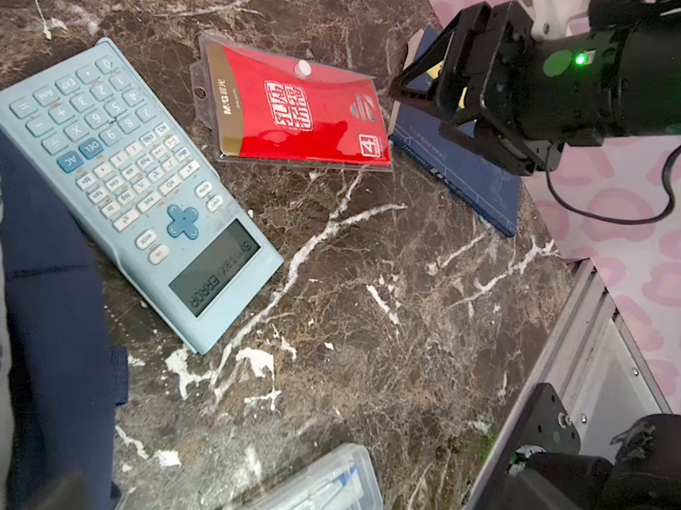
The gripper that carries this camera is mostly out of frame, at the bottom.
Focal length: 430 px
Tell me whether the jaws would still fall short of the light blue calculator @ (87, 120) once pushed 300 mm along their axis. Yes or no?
No.
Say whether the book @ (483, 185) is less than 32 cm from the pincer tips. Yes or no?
No.
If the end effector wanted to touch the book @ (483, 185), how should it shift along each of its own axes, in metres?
Using the gripper's own axes, the move from the fingertips to the book @ (483, 185) is 0.201 m right, 0.058 m down and 0.361 m forward.
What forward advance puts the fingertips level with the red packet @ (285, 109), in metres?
0.269 m from the fingertips.
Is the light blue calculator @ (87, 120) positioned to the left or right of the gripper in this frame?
Pretty sure it's left.
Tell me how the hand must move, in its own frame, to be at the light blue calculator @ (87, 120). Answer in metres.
Move the gripper 0.106 m left, 0.041 m up and 0.174 m forward.
